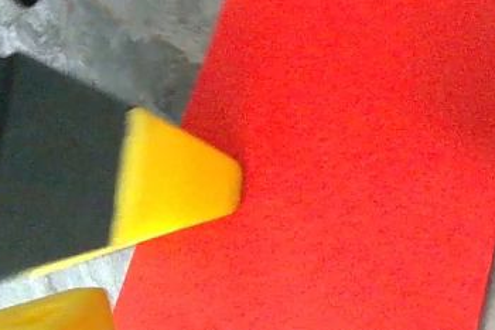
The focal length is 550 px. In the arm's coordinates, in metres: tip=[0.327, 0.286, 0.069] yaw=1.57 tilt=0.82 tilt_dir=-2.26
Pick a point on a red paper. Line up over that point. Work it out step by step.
Red paper: pixel (311, 315)
Spot straight below the gripper: (453, 257)
Offset right in the picture ≈ -0.040 m
Offset up in the picture ≈ -0.019 m
Picture right, in the arm's axes = (cos(yaw), sin(yaw)) = (cos(1.57), sin(1.57)) = (0.001, 1.000)
Picture up, in the arm's axes = (-sin(yaw), cos(yaw)) = (-1.000, 0.001)
Move = offset right × picture right + offset up × picture up = -0.040 × (0.001, 1.000) + (-0.019) × (-1.000, 0.001) = (0.019, -0.040) m
Target = tip + move = (0.327, 0.286) + (0.019, -0.040) = (0.346, 0.246) m
Distance to move = √(0.019² + (-0.040)²) = 0.044 m
Already lined up (within 0.02 m)? 0.044 ≥ 0.02, so no
